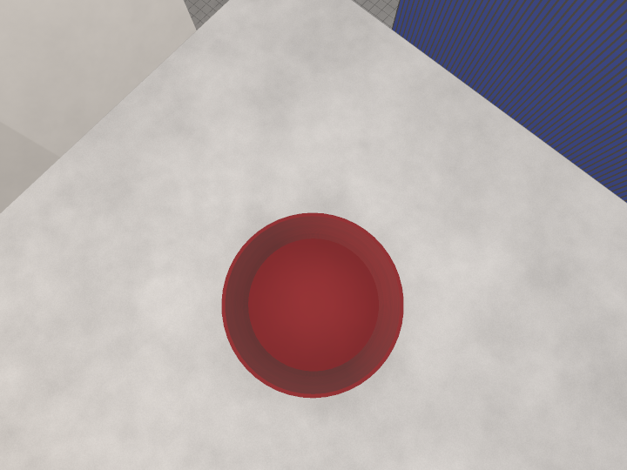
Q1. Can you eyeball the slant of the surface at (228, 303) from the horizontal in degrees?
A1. About 85 degrees

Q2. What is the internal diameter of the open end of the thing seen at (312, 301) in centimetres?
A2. About 10.6 cm

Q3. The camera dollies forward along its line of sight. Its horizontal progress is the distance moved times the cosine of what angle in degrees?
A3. About 79 degrees

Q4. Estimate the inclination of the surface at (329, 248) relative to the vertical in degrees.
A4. About 90 degrees

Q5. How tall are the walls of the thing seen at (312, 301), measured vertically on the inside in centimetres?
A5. About 5.6 cm

